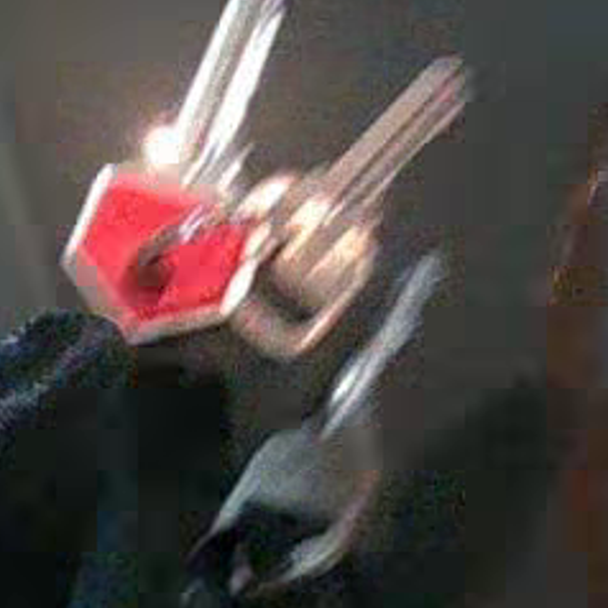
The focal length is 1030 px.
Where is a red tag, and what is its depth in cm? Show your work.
Position in the image: (131, 208)
Edges: (76, 233), (239, 298)
Apparent size = sqrt((239 - 76)^2 + (298 - 233)^2) = 175 px
Actual size: about 2.0 cm
Distance = focal length * actual size / apparent size = 1030 * 2.0 / 175 = 11.8 cm
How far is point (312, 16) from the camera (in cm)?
13.0
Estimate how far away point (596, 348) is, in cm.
13.1
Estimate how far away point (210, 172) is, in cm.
12.2
